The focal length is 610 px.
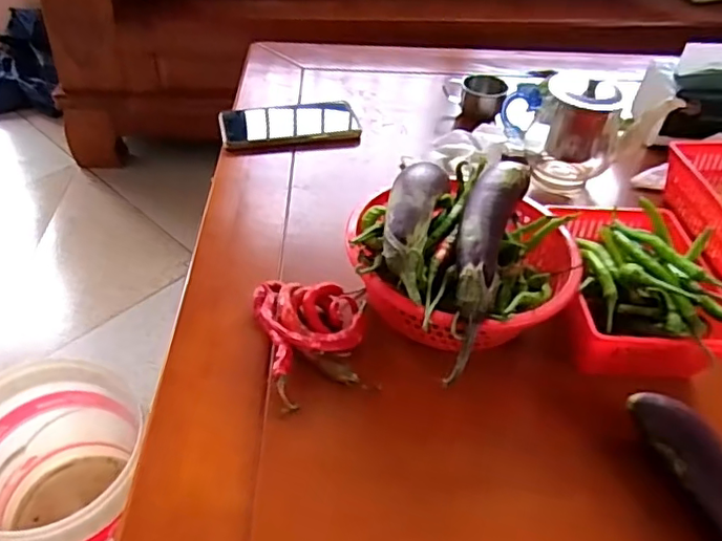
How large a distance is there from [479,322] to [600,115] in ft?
1.125

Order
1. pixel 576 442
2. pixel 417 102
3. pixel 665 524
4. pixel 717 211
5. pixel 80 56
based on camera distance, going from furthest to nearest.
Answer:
1. pixel 80 56
2. pixel 417 102
3. pixel 717 211
4. pixel 576 442
5. pixel 665 524

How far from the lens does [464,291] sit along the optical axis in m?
0.430

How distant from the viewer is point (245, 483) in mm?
404

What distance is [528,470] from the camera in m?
0.435

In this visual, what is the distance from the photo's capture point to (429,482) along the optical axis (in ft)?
1.408

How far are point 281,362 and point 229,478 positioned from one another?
9.8cm

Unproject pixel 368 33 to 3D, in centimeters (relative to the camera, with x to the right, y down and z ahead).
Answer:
(1.6, -63.3, 164.2)

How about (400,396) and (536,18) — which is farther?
(536,18)

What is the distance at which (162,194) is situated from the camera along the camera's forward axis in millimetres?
1651

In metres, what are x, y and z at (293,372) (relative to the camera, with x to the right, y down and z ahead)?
(-0.053, 0.078, 0.460)

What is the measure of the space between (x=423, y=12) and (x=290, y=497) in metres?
1.504

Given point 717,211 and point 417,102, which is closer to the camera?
point 717,211

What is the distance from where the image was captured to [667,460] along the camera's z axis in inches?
17.01

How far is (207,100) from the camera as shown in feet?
5.167

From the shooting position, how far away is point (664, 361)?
471mm

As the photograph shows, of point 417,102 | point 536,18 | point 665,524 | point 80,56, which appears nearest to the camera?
point 665,524

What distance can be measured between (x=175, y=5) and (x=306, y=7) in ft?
1.116

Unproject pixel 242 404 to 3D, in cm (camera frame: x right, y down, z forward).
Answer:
(-9.0, 10.2, 45.1)

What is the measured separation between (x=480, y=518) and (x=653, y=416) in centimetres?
13.5

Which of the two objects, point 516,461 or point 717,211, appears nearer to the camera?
point 516,461

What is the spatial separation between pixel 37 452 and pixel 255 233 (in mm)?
608

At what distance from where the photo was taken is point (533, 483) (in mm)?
428
